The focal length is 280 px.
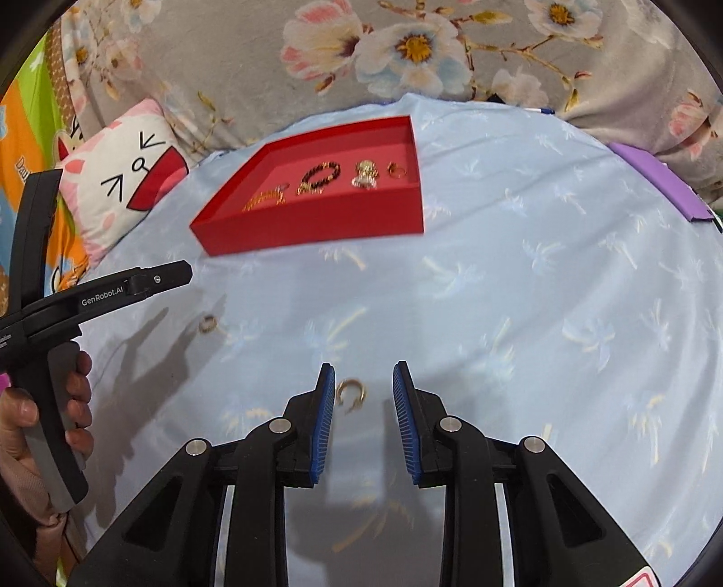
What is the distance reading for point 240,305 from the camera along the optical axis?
0.743 ft

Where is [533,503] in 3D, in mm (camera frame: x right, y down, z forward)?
(41, 48, 45)

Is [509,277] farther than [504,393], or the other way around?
[509,277]

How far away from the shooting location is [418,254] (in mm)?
222

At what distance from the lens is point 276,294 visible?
22.5 cm

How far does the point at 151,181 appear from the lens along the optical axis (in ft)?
1.522

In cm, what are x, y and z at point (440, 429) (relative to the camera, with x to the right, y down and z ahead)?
(2.3, 3.7, 7.5)

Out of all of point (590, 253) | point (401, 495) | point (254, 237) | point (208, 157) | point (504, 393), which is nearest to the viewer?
point (401, 495)

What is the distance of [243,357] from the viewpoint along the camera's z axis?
0.190 metres

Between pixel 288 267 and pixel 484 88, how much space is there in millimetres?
532

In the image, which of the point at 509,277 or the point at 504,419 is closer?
the point at 504,419

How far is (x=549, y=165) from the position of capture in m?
0.292

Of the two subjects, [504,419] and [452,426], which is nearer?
[452,426]

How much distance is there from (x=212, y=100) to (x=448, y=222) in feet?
2.061

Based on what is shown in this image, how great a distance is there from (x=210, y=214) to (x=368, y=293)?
224mm

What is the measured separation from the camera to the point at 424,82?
1.374 feet

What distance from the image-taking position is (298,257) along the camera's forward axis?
0.251 metres

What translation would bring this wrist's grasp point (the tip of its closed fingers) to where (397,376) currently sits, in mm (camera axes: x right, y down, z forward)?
(13, -6, -15)

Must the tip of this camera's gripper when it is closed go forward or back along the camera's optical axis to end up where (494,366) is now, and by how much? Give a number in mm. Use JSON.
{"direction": "forward", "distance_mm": 20}

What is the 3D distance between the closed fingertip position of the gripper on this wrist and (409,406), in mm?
40

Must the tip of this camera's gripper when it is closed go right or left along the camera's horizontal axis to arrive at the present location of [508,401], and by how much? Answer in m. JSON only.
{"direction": "right", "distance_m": 0.079}

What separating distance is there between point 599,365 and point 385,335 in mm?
147

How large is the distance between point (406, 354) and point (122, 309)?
0.368 meters

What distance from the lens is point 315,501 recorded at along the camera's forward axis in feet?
0.392

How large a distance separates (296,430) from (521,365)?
0.436 feet

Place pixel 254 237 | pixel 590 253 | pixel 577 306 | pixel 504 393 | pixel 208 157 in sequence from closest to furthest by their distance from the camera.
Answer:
1. pixel 504 393
2. pixel 577 306
3. pixel 590 253
4. pixel 254 237
5. pixel 208 157

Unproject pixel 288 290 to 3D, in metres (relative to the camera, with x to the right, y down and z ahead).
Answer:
(-0.062, -0.011, 0.226)
